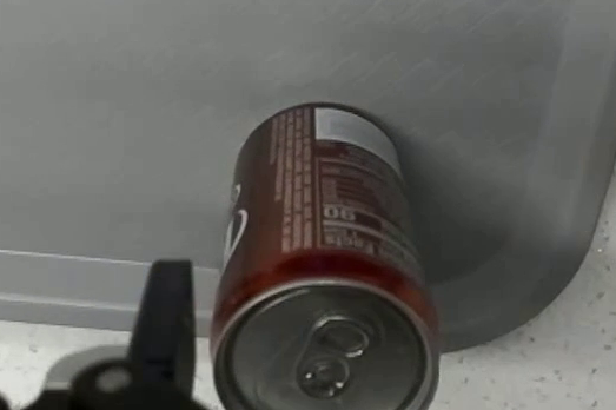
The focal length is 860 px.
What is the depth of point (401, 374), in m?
0.206
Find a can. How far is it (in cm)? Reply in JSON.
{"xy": [320, 250], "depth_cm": 20.2}
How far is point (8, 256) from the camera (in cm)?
31.7
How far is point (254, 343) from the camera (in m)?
0.205
